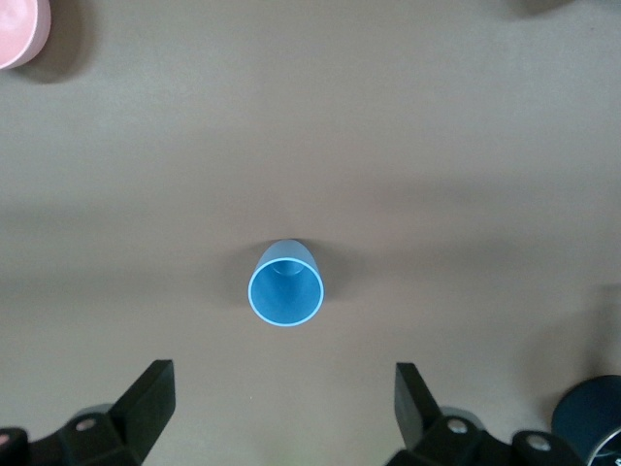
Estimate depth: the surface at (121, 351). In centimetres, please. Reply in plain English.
The surface at (121, 351) appears at a camera distance of 53.2 cm.

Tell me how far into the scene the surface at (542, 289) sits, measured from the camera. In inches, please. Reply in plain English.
The surface at (542, 289) has a depth from the camera of 20.2 in.

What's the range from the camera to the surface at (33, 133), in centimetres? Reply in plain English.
The distance between the lens and the surface at (33, 133) is 44.4 cm.

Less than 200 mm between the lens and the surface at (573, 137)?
No.

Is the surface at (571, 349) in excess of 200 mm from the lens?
Yes.

